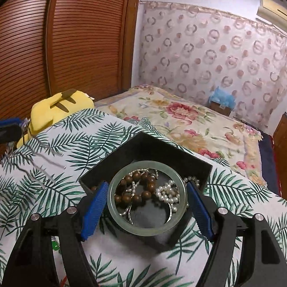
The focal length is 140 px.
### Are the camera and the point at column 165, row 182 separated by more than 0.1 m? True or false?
true

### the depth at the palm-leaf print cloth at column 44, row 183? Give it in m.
around 0.190 m

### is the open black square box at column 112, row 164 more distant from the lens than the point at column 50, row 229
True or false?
true

